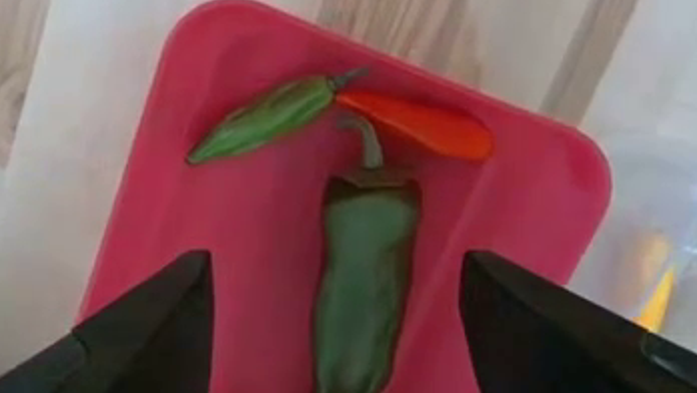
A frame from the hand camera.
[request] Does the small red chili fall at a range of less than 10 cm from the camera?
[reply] No
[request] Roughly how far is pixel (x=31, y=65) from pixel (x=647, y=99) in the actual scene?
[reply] About 22.3 cm, straight-line.
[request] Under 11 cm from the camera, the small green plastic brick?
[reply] I can't spot any small green plastic brick.
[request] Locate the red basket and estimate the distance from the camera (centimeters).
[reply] (x=231, y=185), 23.7 cm
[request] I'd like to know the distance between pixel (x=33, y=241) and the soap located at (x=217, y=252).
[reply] No soap in view, so I can't say.
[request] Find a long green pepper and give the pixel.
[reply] (x=357, y=303)
